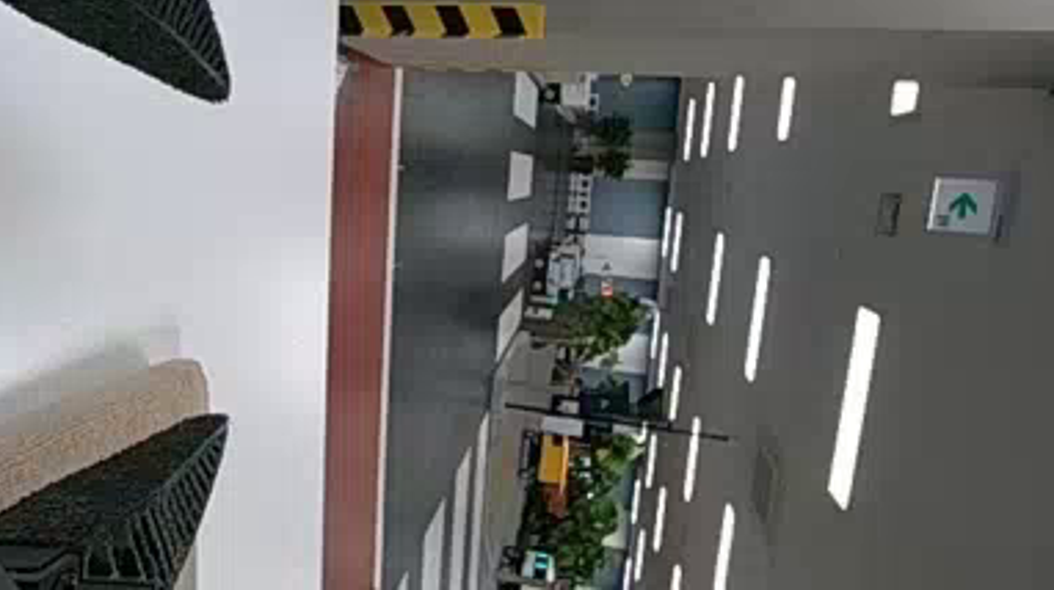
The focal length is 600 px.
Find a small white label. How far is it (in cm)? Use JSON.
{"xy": [961, 210], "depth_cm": 250.9}
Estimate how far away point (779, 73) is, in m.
2.327
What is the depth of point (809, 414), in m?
4.466
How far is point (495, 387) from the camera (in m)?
6.788
